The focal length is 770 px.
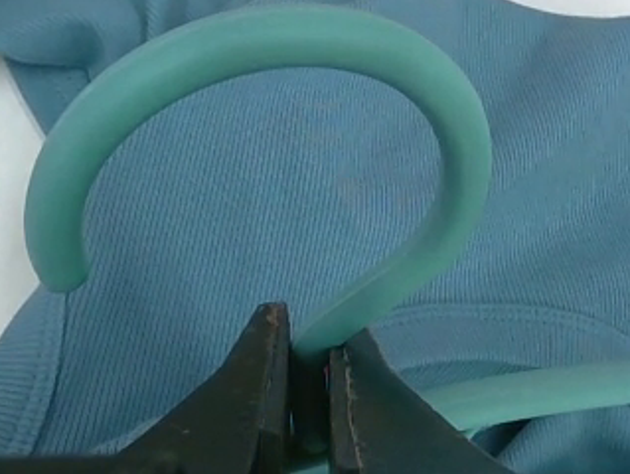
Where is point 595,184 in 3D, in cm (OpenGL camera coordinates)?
(9.4, 1.8, -25.8)

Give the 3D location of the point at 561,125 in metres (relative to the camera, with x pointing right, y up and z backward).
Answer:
(0.083, 0.038, -0.260)

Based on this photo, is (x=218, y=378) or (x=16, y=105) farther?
(x=16, y=105)

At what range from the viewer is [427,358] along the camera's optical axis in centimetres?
22.1

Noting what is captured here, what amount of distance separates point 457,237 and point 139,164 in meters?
0.128

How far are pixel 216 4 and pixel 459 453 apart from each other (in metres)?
0.213

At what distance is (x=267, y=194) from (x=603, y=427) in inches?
5.23

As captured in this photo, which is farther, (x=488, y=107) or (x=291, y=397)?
(x=488, y=107)

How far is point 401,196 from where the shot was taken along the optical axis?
9.15 inches

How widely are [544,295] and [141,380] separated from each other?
12.4 centimetres

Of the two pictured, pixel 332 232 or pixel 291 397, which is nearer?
pixel 291 397

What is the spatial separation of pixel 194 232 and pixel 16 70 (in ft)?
0.301

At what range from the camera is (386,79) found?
8.6cm

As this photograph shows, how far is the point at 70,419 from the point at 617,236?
17.9 centimetres

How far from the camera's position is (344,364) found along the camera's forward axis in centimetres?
11.3

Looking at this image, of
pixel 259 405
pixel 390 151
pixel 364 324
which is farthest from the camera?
pixel 390 151

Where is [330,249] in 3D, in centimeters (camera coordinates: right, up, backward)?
(0.4, -0.4, -22.1)

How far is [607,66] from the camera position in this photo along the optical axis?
0.878 feet

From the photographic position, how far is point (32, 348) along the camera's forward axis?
8.11 inches

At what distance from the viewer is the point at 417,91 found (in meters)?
0.087

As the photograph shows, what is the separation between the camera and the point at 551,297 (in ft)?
0.790

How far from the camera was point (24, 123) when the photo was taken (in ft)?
0.826

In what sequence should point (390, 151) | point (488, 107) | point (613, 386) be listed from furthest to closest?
point (488, 107) → point (390, 151) → point (613, 386)
